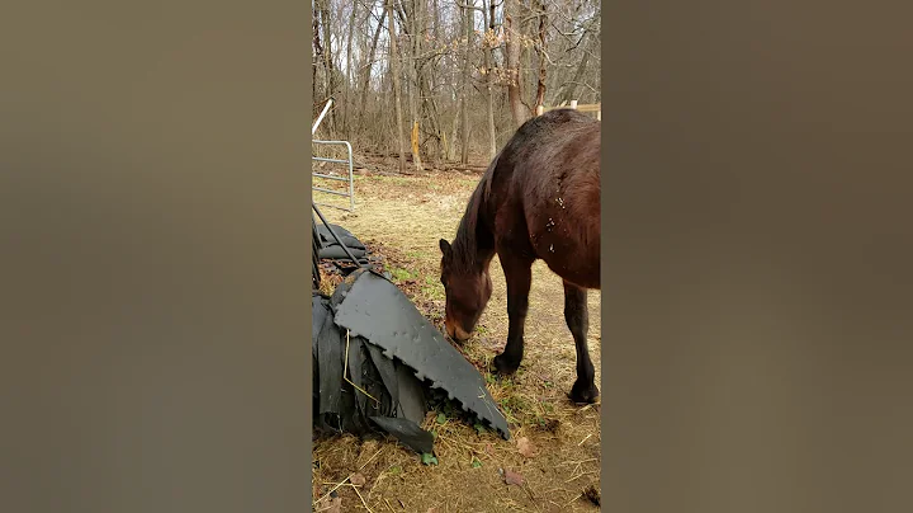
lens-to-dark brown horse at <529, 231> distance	11.0 ft.
